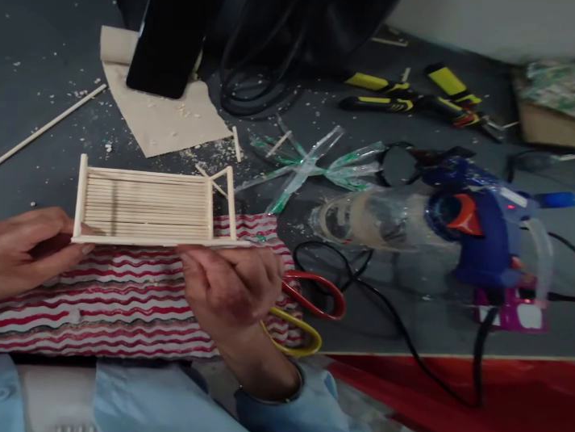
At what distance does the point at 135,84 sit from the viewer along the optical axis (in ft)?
0.86

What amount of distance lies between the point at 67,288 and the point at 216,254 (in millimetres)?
151

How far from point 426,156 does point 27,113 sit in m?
0.36

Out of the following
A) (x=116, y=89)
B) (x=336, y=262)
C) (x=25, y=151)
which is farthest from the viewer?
(x=336, y=262)

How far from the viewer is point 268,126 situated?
0.38 meters

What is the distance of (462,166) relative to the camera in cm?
28.6

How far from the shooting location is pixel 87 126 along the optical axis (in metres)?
0.23

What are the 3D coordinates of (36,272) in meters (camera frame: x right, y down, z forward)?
(-0.165, 0.058, 0.131)

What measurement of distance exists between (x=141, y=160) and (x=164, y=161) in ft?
0.09

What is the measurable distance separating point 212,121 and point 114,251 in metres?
0.24

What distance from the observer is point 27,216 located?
0.429 feet

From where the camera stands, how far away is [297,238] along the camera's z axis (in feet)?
1.23

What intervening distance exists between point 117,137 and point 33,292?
0.24m

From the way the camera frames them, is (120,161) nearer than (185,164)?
Yes

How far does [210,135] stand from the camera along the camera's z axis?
1.049 feet

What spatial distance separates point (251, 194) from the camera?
34.8 cm

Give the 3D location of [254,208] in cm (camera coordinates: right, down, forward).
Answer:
(-3.4, -1.1, 34.6)

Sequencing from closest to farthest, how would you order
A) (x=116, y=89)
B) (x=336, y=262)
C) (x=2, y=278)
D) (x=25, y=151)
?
1. (x=2, y=278)
2. (x=25, y=151)
3. (x=116, y=89)
4. (x=336, y=262)

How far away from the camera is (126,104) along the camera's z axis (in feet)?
0.84

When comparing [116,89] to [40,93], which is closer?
[40,93]

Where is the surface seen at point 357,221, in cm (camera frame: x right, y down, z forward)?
(6.1, 0.8, 34.1)

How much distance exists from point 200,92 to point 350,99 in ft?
0.70
